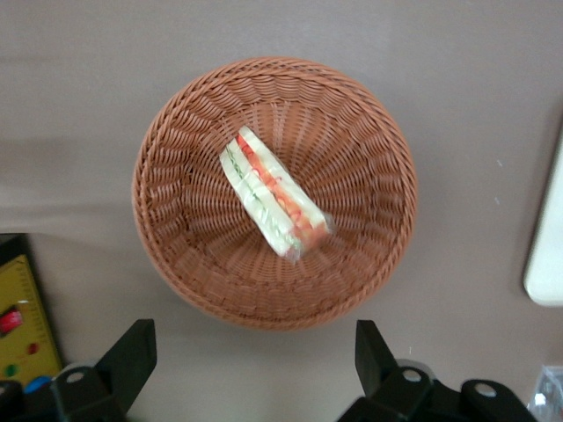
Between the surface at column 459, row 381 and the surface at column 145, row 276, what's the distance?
19 inches.
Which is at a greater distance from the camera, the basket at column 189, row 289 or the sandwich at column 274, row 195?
The basket.
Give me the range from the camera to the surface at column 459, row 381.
20 inches.
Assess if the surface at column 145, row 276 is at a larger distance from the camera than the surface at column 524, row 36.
Yes.
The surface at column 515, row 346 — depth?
19 inches.
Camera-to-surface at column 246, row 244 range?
16 inches.
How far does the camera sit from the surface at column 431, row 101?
14 inches.
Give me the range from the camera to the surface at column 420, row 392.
4 inches.
